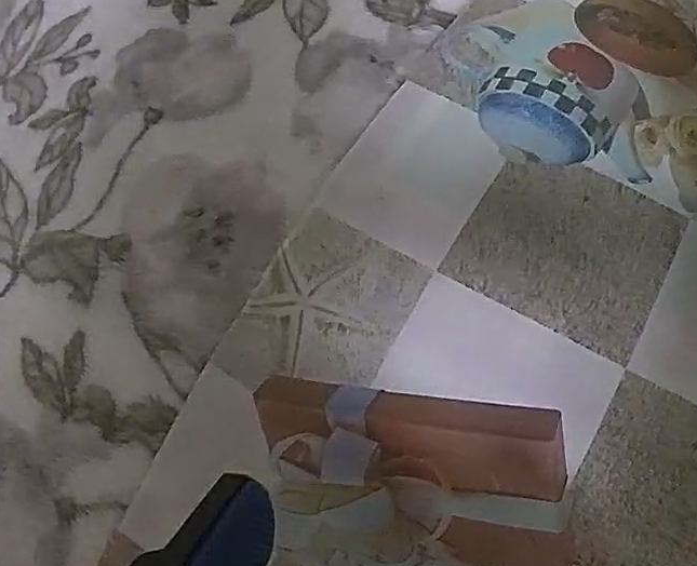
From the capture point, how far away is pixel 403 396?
0.648 feet

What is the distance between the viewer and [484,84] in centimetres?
23.7

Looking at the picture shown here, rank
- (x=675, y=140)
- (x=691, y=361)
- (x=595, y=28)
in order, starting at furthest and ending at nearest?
(x=595, y=28)
(x=675, y=140)
(x=691, y=361)

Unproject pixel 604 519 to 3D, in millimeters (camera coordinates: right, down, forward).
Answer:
(72, 70, 175)

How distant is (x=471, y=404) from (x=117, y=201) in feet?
0.485

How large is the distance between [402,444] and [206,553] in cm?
10.8

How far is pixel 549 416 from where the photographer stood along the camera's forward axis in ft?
0.619

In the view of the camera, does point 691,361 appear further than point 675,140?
No

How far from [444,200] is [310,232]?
0.046 meters

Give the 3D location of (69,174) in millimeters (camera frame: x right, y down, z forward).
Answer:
(-114, -42, 247)

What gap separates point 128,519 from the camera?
195 millimetres

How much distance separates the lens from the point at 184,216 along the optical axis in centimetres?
23.1

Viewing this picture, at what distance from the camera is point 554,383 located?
192 millimetres

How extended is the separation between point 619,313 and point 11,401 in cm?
21.3

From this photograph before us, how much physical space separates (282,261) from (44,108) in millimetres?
140

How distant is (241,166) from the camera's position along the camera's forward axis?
0.236m

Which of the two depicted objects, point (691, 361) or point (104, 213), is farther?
point (104, 213)

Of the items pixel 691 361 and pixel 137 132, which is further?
pixel 137 132

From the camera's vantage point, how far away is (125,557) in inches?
7.50

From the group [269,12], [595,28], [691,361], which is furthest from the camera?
[269,12]

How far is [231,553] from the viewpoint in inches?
3.92

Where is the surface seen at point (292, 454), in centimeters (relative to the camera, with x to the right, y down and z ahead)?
(-1.8, 5.1, 19.6)
